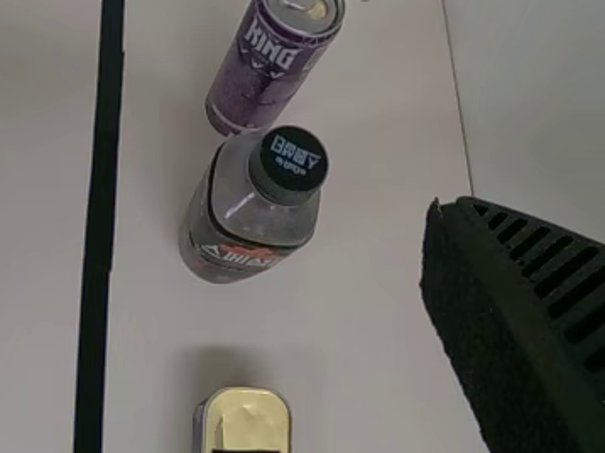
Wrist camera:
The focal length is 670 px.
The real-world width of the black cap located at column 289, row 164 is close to 1.6 inches.
